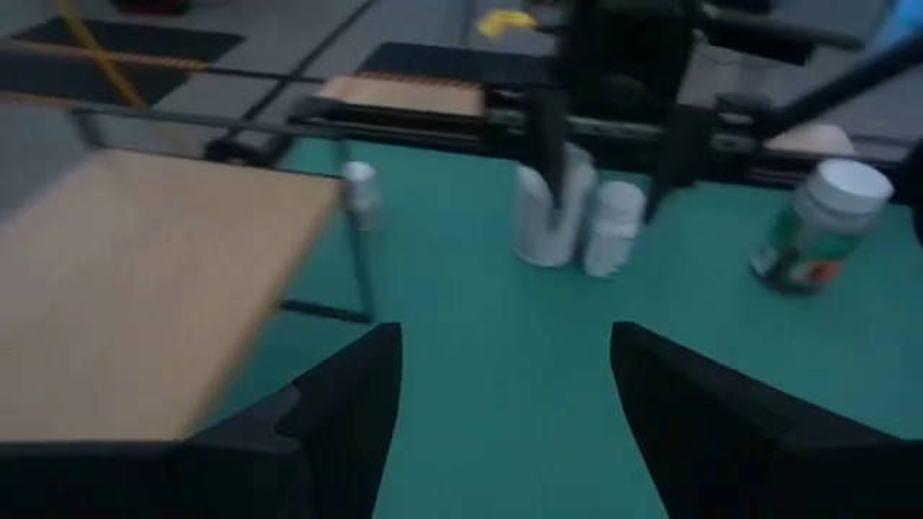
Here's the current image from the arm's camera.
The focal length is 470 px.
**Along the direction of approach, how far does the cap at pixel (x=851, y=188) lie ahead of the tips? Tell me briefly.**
That'd be 10.4 in.

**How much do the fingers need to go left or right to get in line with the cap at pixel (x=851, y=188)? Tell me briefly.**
Maybe 11.4 in right.

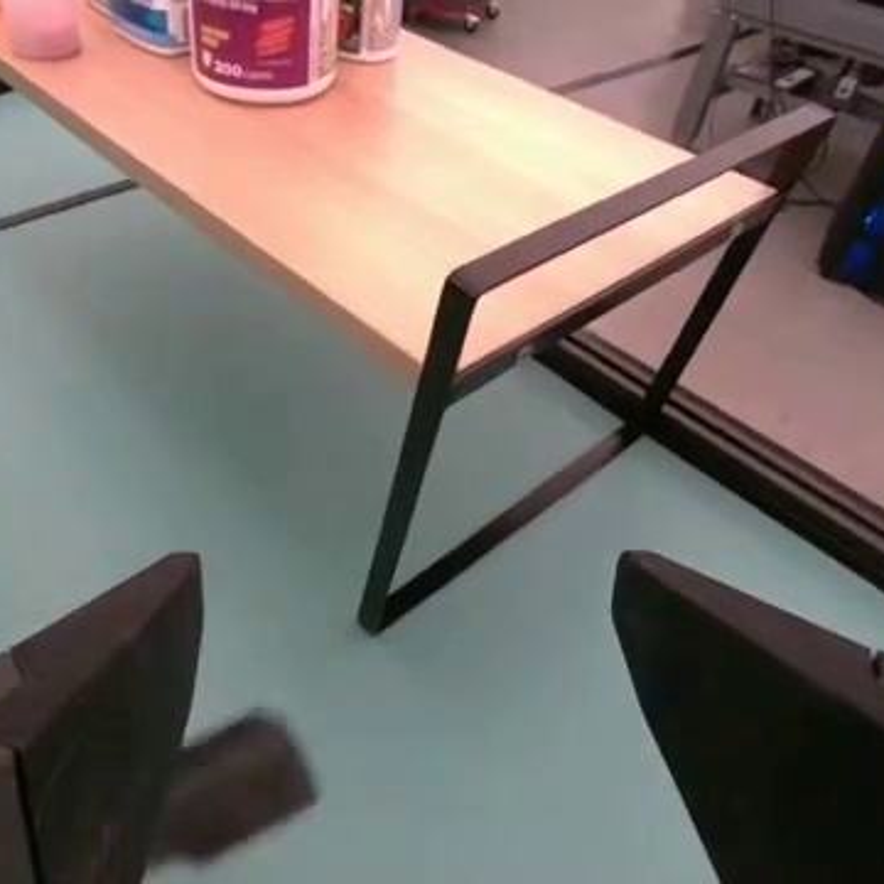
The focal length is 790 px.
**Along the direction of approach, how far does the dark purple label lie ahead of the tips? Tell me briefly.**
That'd be 10.5 in.

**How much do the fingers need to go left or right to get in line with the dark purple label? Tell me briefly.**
Maybe 1.7 in left.

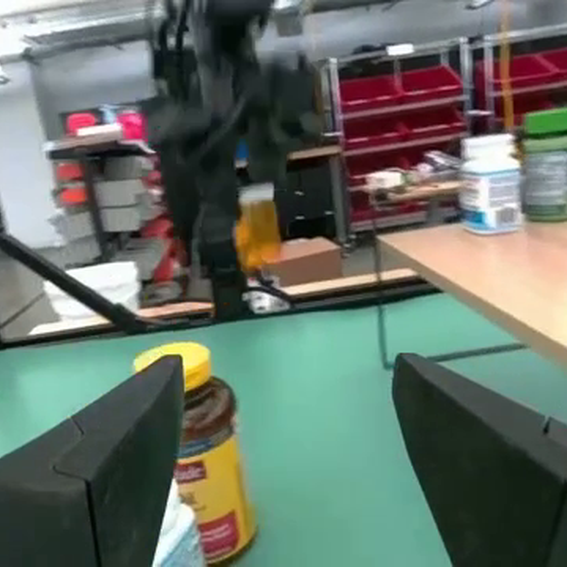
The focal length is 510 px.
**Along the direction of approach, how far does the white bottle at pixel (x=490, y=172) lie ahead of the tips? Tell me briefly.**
That'd be 12.6 in.

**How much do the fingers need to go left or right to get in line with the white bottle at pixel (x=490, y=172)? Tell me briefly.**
Maybe 7.6 in right.

